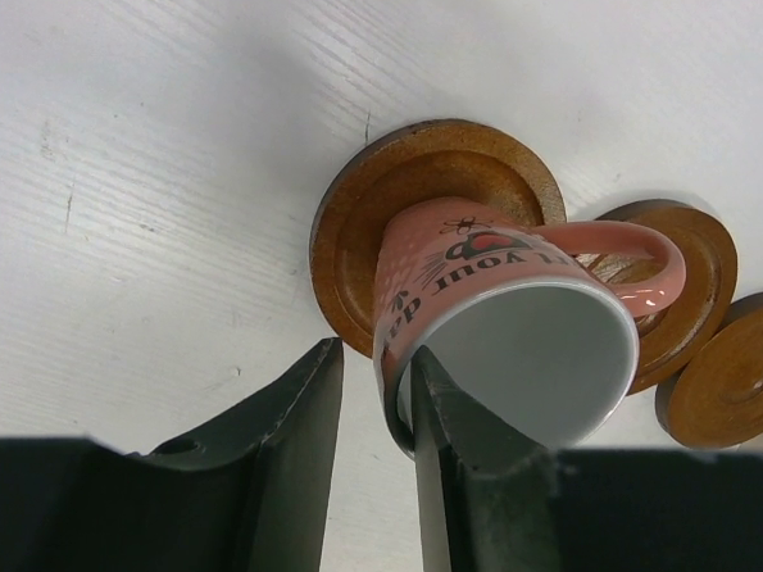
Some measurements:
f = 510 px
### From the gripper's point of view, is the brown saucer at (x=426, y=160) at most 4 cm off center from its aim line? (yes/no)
yes

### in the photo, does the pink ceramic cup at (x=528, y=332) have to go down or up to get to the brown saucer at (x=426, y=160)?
up

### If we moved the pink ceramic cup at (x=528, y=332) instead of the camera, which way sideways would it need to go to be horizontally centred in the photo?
left

